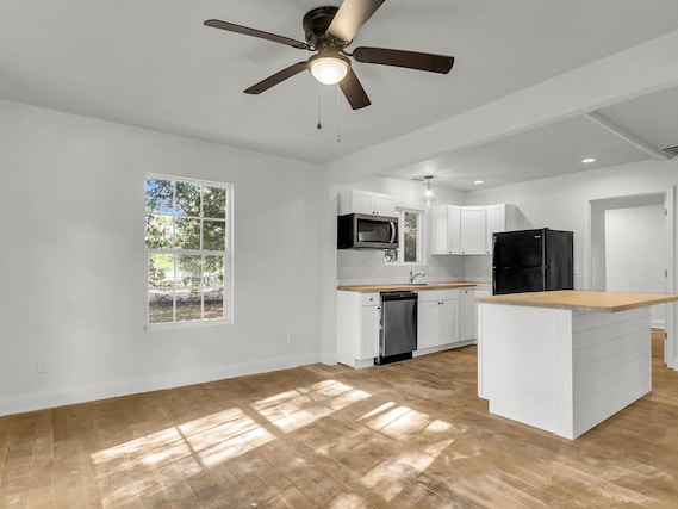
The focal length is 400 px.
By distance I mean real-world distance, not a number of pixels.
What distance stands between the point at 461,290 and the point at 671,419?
9.65 ft

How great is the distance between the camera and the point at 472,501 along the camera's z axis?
2064 mm

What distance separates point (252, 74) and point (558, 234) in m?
4.49

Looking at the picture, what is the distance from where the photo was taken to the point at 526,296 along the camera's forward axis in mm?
3477

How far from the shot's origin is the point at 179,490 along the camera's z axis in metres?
2.15

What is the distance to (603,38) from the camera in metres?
2.37

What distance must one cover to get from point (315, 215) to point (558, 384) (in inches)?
126

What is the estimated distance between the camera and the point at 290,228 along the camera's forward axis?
15.9 feet

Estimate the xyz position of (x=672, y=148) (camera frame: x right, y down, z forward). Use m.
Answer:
(3.72, -1.18, 4.56)

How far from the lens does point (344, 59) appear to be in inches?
81.2

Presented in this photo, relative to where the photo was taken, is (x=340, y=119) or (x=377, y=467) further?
(x=340, y=119)

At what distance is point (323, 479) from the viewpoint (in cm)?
227

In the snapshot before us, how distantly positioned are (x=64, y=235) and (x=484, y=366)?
3738 mm

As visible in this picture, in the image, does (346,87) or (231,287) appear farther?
(231,287)

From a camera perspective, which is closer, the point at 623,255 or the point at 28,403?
the point at 28,403

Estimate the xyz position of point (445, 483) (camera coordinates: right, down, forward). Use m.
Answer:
(0.58, 1.26, 2.24)

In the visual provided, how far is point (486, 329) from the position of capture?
3363mm

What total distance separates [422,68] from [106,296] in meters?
3.25

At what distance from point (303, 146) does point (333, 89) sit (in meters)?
1.38

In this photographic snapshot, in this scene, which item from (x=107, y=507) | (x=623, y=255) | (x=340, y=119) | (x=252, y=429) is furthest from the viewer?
(x=623, y=255)

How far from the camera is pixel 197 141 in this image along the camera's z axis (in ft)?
13.7

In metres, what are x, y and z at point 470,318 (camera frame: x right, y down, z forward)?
(1.92, 0.95, 5.96)

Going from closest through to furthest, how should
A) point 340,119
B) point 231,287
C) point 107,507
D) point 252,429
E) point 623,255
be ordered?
point 107,507 → point 252,429 → point 340,119 → point 231,287 → point 623,255
